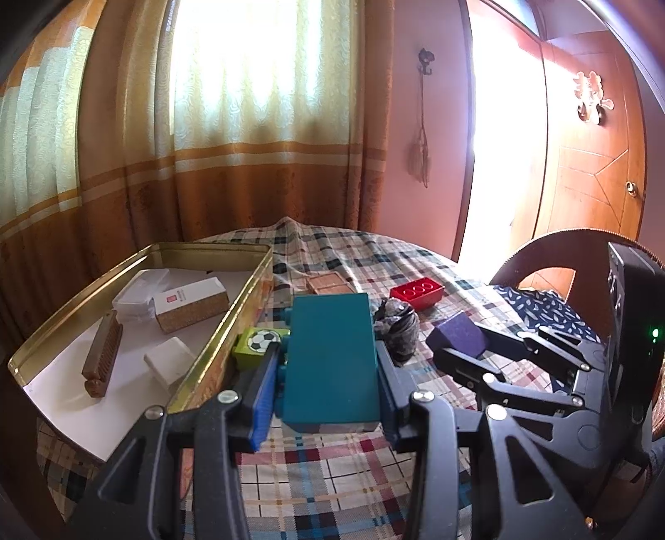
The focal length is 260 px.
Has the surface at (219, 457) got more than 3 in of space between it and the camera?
nope
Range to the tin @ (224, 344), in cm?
Looks like 17 cm.
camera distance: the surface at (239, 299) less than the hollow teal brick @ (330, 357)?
nope
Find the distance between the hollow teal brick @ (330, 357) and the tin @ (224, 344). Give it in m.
Approximately 0.10 m.
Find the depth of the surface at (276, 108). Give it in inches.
Estimated at 23 in.
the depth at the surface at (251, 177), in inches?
Maybe 26 in.
